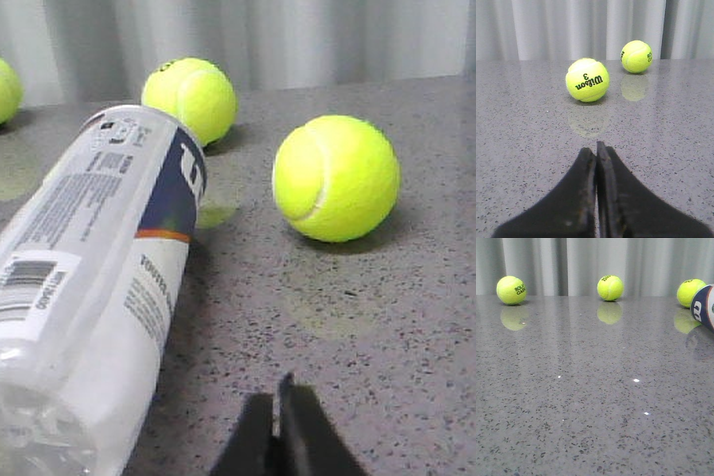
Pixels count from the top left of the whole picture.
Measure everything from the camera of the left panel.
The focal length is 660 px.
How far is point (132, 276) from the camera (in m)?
0.230
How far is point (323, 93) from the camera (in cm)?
61.8
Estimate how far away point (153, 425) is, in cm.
24.9
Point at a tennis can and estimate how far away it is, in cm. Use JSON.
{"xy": [80, 302], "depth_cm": 20.5}
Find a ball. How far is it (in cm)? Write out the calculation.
Location: (335, 177)
Edge pixels: (277, 208), (392, 150)
Apparent size = √((392 - 277)² + (208 - 150)²) = 129 px
Real size ≈ 6.7 cm
Depth = focal length · real size / apparent size = 660 · 6.7 / 129 = 34.3 cm
